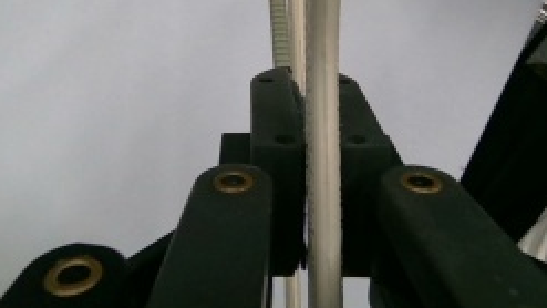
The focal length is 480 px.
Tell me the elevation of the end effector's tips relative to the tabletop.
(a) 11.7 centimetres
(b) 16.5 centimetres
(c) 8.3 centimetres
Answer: b
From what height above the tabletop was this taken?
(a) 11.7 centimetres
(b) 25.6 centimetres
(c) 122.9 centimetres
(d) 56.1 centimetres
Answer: b
